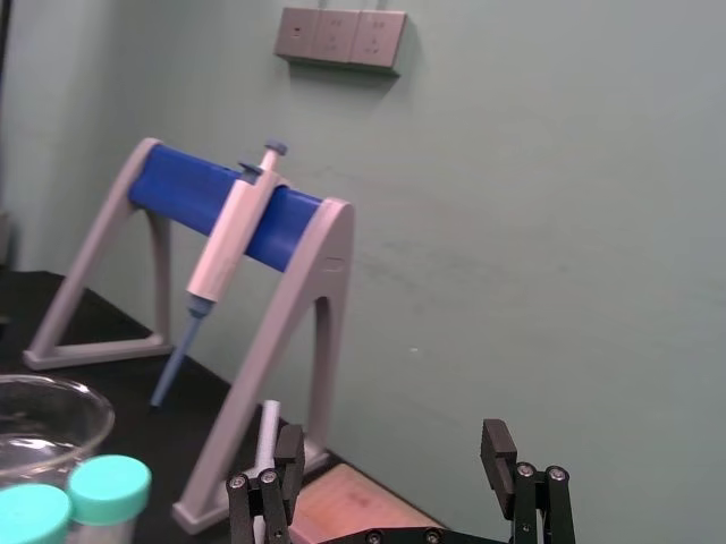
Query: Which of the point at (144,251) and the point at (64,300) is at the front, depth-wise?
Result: Looks like the point at (64,300).
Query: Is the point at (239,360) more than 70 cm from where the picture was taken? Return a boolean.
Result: True
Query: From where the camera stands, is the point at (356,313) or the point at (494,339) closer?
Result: It's the point at (494,339).
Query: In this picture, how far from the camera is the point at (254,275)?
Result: Looks like 92.0 cm.
